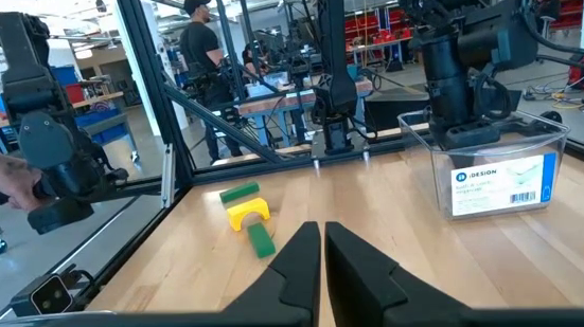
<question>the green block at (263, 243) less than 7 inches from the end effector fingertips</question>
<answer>No.</answer>
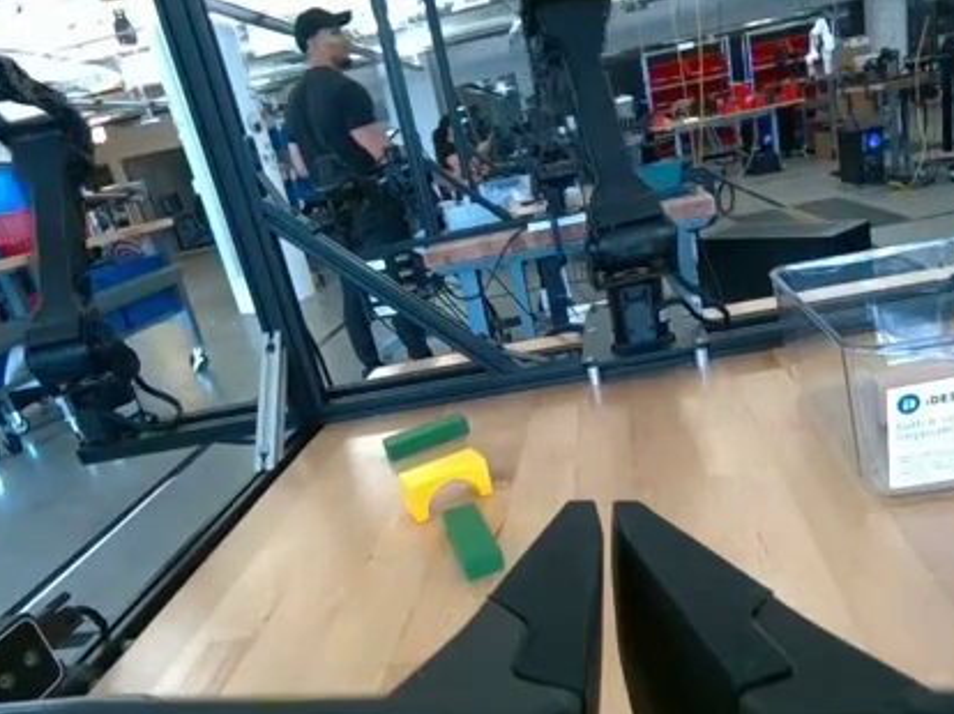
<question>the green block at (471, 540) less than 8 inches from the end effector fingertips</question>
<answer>No.</answer>
